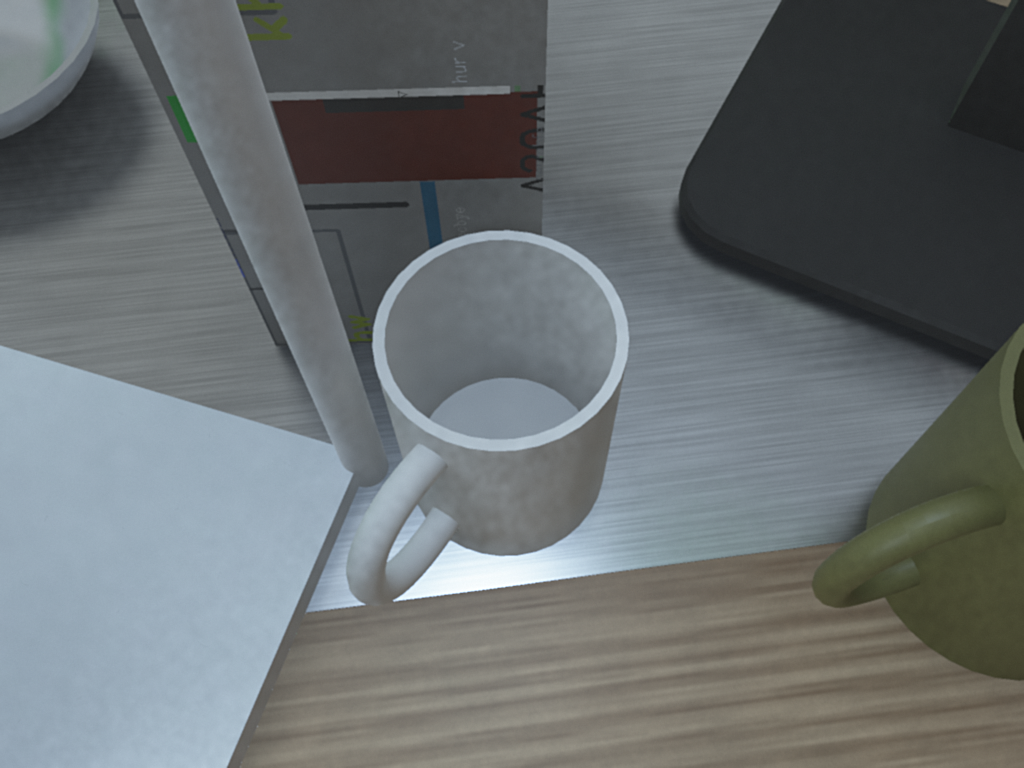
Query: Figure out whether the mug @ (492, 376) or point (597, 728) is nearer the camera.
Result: point (597, 728)
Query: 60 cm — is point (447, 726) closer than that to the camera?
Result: yes
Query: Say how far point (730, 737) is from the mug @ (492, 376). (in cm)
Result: 13.5
